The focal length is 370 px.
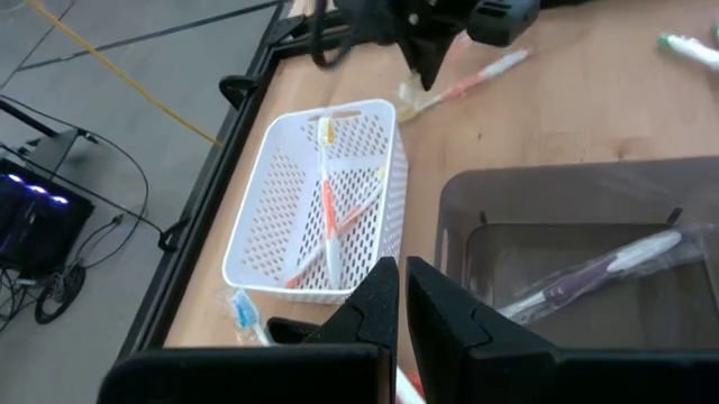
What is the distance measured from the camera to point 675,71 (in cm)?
34.4

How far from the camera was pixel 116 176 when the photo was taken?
219.7 cm

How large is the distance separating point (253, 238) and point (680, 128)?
1.322ft

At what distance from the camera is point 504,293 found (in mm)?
307

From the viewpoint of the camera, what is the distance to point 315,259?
386 mm

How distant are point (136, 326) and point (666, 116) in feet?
6.233

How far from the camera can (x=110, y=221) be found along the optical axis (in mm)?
2035

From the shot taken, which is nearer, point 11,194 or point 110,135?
point 11,194

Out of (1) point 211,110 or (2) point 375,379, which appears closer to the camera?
(2) point 375,379

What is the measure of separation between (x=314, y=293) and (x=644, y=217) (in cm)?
26.6

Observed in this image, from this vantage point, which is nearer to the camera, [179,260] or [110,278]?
[179,260]

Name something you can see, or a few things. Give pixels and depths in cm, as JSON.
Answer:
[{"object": "grey bin", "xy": [584, 196], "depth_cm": 27.5}]

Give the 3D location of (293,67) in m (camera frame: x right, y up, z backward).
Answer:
(-0.108, 0.217, -0.572)

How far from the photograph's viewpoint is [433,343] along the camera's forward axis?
0.076 m

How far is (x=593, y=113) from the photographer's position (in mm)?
355

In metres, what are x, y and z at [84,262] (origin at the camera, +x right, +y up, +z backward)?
(-1.505, -0.307, -1.951)

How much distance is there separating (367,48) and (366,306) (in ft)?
1.706

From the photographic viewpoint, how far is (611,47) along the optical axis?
1.254 ft
